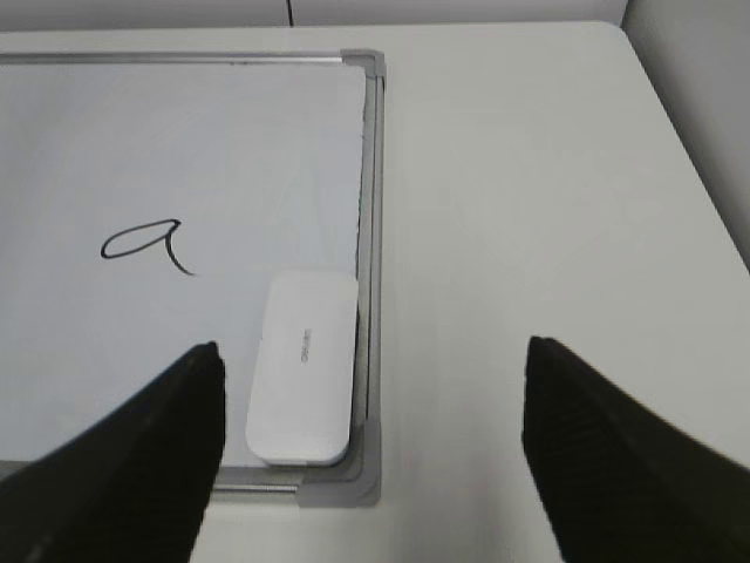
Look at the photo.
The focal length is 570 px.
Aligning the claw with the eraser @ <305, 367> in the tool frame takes 0.038 metres left and 0.132 metres down.
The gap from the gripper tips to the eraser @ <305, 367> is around 0.237 metres.
